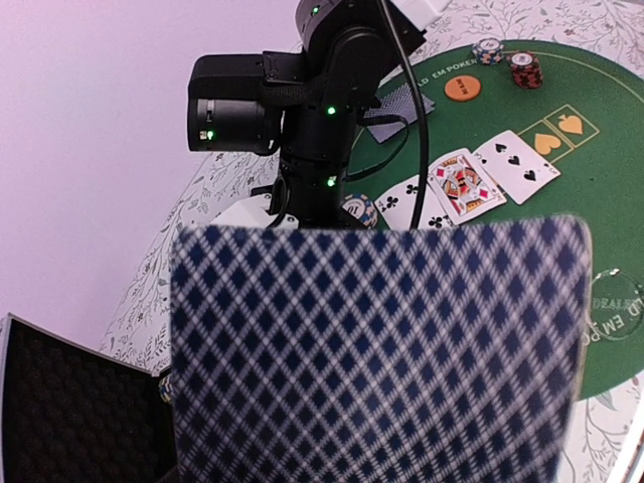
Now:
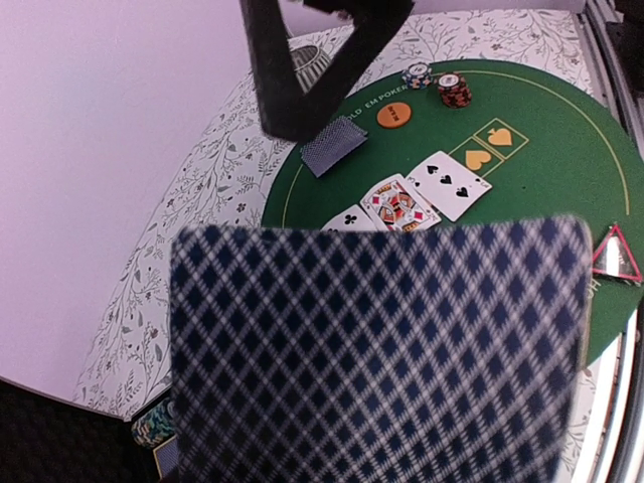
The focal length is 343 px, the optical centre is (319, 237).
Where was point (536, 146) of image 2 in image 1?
[606, 138]
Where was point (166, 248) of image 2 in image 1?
[212, 202]
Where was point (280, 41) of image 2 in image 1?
moved
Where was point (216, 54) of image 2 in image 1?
[277, 12]
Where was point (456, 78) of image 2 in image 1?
[529, 58]
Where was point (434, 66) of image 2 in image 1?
[506, 44]
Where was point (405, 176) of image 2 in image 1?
[471, 152]
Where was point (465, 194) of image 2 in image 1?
[533, 178]
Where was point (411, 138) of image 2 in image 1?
[479, 113]
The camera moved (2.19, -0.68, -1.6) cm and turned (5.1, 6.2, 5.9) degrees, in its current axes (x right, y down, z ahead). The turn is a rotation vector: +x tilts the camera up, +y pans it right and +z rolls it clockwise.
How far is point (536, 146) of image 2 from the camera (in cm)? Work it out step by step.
Same point in image 1: (606, 138)
Lens distortion: too large to triangulate
Estimated depth ≈ 32.8 cm
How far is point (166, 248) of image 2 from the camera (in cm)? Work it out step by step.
Same point in image 1: (212, 202)
Lens distortion: too large to triangulate
Estimated depth ≈ 53.6 cm
